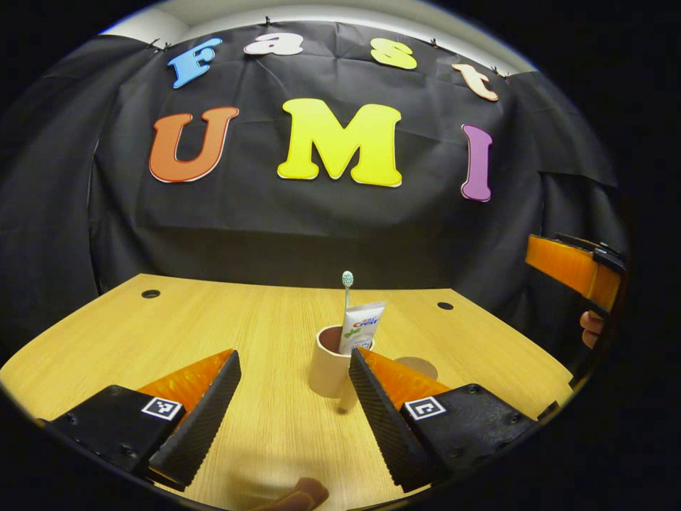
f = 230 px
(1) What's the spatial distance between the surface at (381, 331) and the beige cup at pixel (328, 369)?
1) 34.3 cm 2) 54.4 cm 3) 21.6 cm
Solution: 3)
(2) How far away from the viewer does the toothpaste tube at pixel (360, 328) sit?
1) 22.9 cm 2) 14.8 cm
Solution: 1)
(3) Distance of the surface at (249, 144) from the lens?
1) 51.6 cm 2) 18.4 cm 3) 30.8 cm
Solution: 1)
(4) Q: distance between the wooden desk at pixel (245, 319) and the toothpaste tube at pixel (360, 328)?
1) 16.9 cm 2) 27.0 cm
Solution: 2)
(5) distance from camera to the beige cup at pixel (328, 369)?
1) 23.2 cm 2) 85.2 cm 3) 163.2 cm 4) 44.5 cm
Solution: 1)
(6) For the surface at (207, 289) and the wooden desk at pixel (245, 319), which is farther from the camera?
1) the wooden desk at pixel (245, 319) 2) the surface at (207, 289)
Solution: 2)
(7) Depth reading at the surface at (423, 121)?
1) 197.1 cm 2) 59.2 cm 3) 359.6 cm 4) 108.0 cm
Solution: 2)
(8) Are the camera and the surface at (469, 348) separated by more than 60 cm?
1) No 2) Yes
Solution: 1)
